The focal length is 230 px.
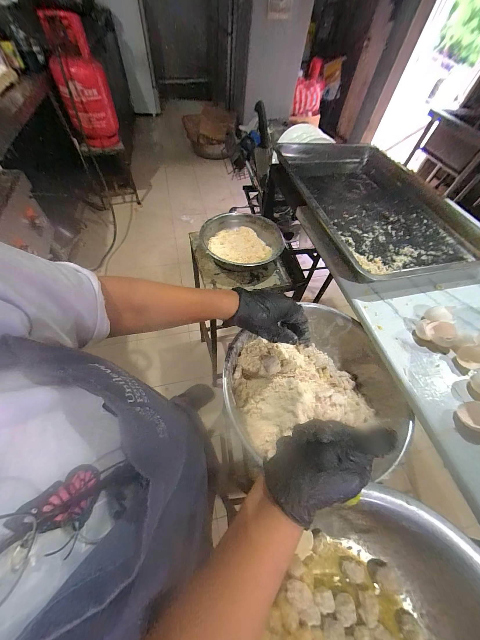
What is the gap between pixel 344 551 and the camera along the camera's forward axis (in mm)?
358

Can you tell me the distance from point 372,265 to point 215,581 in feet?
1.850

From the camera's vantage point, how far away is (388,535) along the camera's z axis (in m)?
0.346

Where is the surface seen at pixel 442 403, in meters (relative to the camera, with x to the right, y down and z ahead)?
(0.316, 0.130, 0.357)

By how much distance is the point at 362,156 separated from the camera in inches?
31.81

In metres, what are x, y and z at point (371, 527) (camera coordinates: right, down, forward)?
(0.204, 0.322, 0.355)

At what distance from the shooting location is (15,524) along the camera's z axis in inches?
5.02

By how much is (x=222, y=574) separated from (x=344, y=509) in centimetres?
26.1

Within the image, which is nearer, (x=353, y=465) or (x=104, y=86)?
(x=353, y=465)

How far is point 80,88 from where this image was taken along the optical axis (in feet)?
4.552

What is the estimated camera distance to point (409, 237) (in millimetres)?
589

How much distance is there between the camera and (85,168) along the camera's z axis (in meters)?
1.683

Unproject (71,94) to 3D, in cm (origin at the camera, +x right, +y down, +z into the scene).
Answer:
(-102.0, -136.5, 138.8)

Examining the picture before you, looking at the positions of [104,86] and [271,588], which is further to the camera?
[104,86]

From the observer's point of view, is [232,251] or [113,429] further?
[232,251]

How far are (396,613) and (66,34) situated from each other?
2.469m

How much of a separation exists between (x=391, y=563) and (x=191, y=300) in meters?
0.501

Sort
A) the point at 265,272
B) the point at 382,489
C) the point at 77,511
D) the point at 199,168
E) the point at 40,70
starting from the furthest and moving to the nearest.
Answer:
the point at 199,168 → the point at 40,70 → the point at 265,272 → the point at 382,489 → the point at 77,511

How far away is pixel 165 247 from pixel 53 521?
2.058 metres

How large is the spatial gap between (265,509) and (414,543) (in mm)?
285

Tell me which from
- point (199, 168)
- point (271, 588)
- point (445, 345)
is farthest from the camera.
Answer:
point (199, 168)

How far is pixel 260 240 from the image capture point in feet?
2.439

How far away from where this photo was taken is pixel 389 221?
62.6 cm
